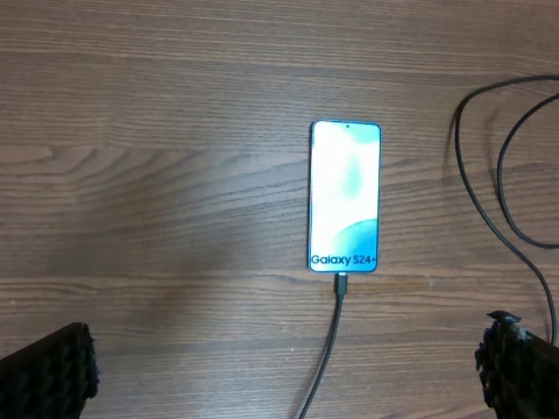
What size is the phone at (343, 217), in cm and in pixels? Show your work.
Actual size: about 15.7 cm
Opposite edges: (342, 271), (346, 121)
Size in the image = sqrt((346 - 342)^2 + (271 - 121)^2) = 150 px
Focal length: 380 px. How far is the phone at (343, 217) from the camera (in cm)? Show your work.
Depth = focal length * actual size / size in the image = 380 * 15.7 / 150 = 39.8 cm
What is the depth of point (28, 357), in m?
0.069
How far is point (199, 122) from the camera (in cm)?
37.7
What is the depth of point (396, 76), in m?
0.412
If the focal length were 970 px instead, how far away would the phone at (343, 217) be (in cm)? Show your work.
Depth = focal length * actual size / size in the image = 970 * 15.7 / 150 = 101.5 cm
